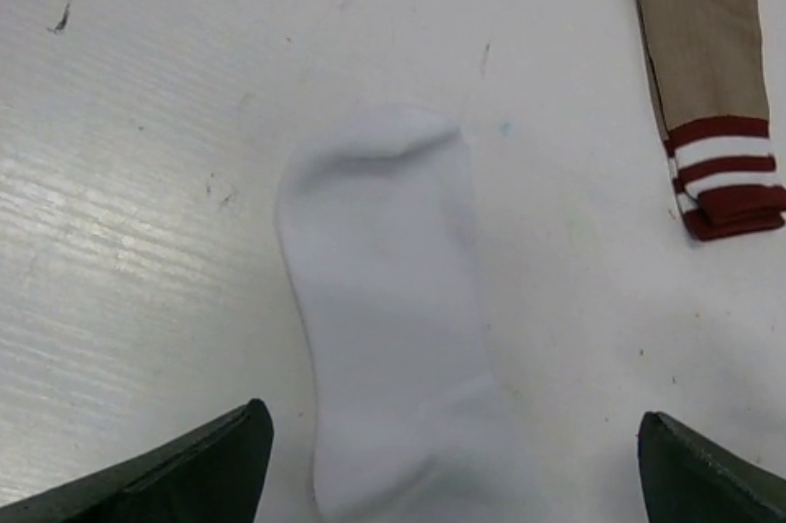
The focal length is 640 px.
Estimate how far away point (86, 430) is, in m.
0.224
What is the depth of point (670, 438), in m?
0.126
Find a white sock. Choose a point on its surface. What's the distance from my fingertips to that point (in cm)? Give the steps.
Where the fingertips would meet: at (452, 423), depth: about 14.9 cm
White sock: at (420, 461), depth: about 27.6 cm
Ahead = object depth - fingertip depth = 27.6 - 14.9 = 12.7 cm
Right of the fingertips: about -1.9 cm
Down from the fingertips: about 3.2 cm
Total distance = sqrt(ahead^2 + right^2 + down^2) = sqrt(12.7^2 + (-1.9)^2 + 3.2^2) = 13.2 cm
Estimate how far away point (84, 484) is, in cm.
9.5
